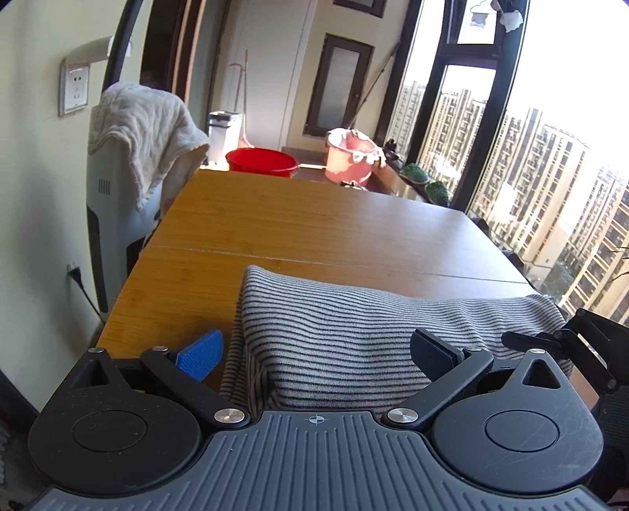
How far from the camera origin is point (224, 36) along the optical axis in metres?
1.766

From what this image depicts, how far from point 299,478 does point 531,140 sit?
1.523 meters

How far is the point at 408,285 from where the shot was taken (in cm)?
36.3

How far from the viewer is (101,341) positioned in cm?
19.1

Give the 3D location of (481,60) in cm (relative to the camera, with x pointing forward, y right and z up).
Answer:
(125.3, 100.6, 120.6)

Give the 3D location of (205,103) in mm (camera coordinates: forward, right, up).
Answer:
(2008, -878, 1258)

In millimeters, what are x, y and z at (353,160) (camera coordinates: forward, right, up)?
(2134, 289, 755)

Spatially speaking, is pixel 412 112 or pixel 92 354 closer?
pixel 92 354

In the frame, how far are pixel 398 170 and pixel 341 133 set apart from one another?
618 millimetres

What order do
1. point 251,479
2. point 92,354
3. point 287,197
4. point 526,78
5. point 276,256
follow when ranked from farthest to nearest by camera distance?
point 526,78 → point 287,197 → point 276,256 → point 92,354 → point 251,479

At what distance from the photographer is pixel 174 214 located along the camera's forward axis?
0.395 metres

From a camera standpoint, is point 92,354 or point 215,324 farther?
point 215,324

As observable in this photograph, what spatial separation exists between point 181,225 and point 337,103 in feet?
7.744

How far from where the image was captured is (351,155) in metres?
2.136

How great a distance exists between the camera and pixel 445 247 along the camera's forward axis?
0.491 metres

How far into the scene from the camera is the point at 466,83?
1.468 m

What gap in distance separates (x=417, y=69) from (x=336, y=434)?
276.3cm

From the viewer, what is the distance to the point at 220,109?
207.7cm

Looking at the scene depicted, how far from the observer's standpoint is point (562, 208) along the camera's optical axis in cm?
88.3

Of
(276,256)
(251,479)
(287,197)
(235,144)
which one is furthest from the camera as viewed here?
(235,144)

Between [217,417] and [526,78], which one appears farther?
[526,78]

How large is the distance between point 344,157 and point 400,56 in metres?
1.186

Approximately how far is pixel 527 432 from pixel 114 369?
11.4 centimetres
